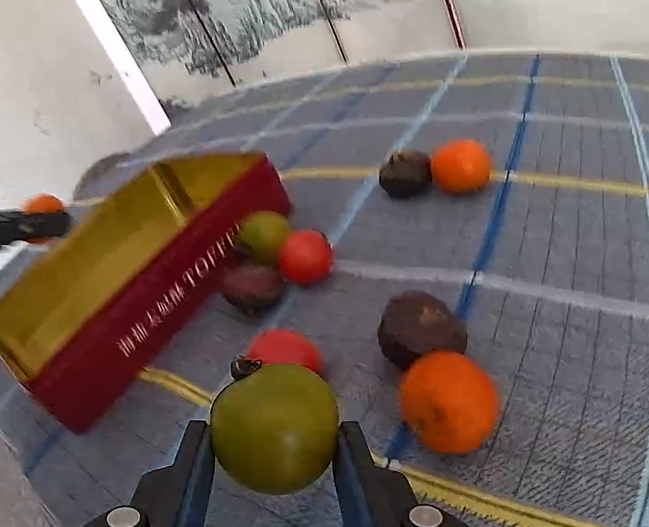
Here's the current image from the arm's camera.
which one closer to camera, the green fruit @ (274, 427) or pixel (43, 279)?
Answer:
the green fruit @ (274, 427)
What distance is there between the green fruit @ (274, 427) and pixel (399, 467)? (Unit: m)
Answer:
approximately 0.084 meters
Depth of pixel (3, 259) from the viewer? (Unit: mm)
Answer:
approximately 1457 millimeters
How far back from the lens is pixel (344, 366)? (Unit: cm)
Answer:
approximately 20.5 centimeters
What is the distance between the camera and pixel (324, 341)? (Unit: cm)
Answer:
approximately 22.2 centimeters
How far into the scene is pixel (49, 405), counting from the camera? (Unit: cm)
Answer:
approximately 20.8 centimeters
